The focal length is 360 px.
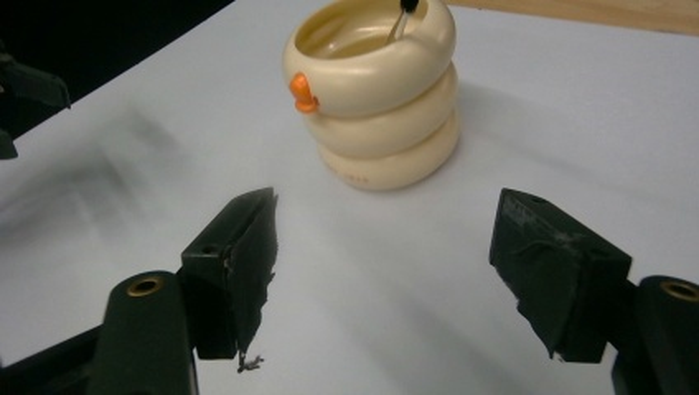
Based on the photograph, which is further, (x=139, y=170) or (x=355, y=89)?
(x=139, y=170)

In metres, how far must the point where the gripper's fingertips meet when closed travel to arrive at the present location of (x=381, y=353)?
0.104

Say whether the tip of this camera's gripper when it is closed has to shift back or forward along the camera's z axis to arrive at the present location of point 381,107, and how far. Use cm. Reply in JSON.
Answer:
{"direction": "forward", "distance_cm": 7.6}

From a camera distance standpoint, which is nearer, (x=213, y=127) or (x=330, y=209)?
(x=330, y=209)

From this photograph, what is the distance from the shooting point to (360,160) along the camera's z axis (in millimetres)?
225

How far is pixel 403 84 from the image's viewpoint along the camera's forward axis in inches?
7.14

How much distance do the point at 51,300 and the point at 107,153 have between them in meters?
0.172

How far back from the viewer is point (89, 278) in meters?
0.275

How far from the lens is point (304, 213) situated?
257 mm

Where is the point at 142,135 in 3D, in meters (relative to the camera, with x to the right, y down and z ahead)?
(-0.225, -0.067, 0.389)

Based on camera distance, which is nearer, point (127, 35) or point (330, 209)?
point (330, 209)

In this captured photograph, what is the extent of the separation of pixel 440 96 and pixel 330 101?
63mm

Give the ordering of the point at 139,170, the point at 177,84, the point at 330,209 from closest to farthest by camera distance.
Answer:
the point at 330,209 < the point at 139,170 < the point at 177,84

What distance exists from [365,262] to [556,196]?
0.395 feet

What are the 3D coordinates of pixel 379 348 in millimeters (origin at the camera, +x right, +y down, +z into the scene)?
(16, 79, 186)

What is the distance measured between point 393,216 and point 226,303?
6.81 inches

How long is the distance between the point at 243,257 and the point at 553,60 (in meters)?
0.308

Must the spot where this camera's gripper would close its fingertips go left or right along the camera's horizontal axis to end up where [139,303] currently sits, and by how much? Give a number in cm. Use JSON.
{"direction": "left", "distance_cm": 4.5}

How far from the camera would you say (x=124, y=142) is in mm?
390

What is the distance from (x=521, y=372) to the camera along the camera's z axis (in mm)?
162

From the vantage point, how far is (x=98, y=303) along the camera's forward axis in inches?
10.15

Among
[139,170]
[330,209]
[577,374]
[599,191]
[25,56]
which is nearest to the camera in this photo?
[577,374]

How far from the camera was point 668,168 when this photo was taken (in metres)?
0.203

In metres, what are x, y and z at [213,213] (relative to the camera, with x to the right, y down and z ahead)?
(-0.107, 0.013, 0.283)

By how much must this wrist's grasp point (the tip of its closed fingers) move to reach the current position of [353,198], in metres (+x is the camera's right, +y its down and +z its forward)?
(-0.005, -0.006, 0.141)

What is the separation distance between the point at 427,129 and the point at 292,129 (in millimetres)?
151

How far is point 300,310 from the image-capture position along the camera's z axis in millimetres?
211
